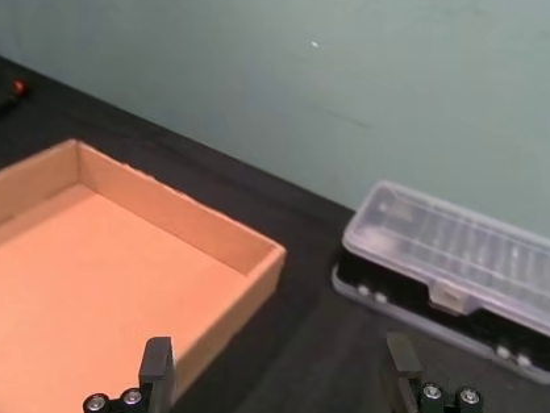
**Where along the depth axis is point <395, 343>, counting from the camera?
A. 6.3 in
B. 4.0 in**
A.

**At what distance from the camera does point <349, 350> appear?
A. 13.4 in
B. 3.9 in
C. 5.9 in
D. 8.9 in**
A.

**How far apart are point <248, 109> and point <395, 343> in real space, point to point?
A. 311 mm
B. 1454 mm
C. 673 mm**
C.

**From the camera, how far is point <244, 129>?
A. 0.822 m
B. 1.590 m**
A.

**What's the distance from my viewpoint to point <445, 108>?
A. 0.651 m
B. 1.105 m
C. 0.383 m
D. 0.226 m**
A.

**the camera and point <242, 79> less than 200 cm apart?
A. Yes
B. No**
A.

